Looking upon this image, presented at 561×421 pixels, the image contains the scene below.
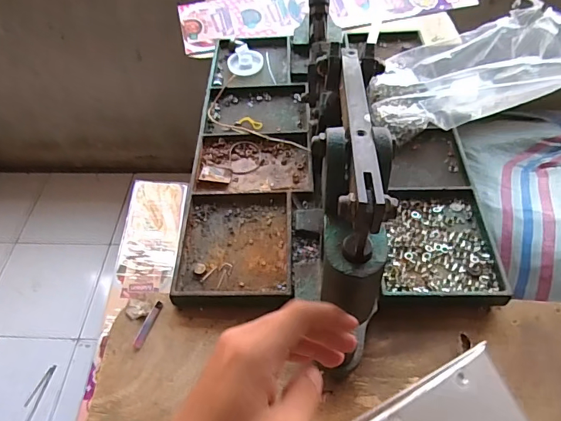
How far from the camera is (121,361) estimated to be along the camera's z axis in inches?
17.53

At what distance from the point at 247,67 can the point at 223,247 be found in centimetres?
37.7

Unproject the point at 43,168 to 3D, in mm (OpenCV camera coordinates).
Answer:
(-1005, -179, 1829)

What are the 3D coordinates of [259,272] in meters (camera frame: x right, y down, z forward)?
(-0.025, 0.070, 0.497)

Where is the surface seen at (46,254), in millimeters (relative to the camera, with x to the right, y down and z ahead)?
(-797, 150, 1467)

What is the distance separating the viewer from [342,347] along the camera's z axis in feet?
0.996

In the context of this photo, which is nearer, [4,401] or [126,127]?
[4,401]

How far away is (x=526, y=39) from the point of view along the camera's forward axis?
1.854 ft

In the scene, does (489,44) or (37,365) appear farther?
(37,365)

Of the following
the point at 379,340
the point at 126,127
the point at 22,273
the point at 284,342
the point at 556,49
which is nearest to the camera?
the point at 284,342

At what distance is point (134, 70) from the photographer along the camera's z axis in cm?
136.3

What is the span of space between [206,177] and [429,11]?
62.2cm

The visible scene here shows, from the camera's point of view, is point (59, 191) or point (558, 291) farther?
point (59, 191)

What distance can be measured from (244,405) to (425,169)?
0.440m

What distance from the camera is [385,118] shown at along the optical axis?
1.996 feet

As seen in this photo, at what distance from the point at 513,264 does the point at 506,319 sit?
682 millimetres

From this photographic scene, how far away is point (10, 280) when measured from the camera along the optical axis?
1.400 m

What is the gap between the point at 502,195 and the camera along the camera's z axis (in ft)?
3.727

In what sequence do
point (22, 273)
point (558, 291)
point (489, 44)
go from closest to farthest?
point (489, 44)
point (558, 291)
point (22, 273)

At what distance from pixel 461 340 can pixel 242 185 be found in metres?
0.314

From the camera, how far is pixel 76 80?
146.5 cm

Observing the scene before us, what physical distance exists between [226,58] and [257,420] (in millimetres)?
672

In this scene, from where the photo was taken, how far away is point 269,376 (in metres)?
0.246
